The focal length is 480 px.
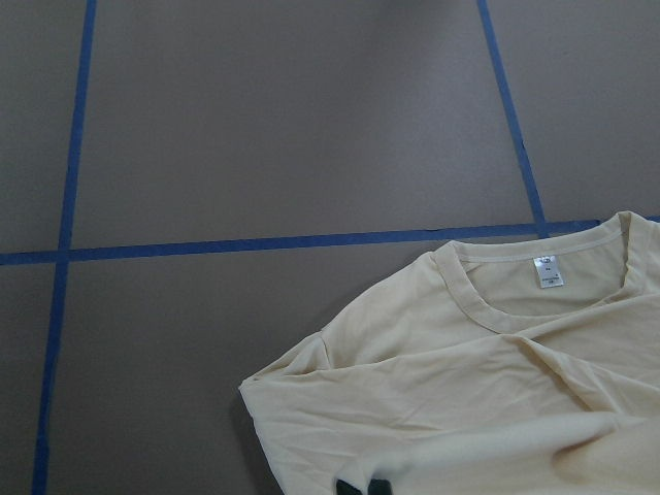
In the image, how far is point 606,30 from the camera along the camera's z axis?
493 millimetres

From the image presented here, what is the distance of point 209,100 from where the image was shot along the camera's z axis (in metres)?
0.443

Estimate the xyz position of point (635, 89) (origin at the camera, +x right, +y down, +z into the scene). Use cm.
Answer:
(29.9, -15.8, 46.8)

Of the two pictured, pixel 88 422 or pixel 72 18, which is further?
pixel 72 18

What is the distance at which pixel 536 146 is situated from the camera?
1.445 feet

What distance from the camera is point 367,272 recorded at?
15.44 inches

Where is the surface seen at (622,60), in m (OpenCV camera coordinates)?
(0.293, -0.191, 0.480)

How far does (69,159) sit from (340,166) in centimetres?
23.6

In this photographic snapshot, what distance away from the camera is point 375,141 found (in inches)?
17.12

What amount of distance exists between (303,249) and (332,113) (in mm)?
136

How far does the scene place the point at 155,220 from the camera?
400mm

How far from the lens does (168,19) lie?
1.552 ft

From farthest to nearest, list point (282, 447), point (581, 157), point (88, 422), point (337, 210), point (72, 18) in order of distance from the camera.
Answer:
point (72, 18) > point (581, 157) > point (337, 210) > point (88, 422) > point (282, 447)

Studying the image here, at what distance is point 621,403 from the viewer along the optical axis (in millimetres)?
363

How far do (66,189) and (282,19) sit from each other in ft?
0.858

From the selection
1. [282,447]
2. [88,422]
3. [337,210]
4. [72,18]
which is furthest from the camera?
[72,18]

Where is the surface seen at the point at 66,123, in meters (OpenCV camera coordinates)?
(-0.236, -0.114, 0.429)

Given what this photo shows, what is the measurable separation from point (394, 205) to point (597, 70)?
25.9cm

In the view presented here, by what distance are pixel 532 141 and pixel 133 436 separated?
41.4cm

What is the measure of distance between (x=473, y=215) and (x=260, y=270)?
7.41 inches

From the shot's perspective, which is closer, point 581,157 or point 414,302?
point 414,302

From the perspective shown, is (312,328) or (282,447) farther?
(312,328)

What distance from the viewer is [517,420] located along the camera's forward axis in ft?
1.137
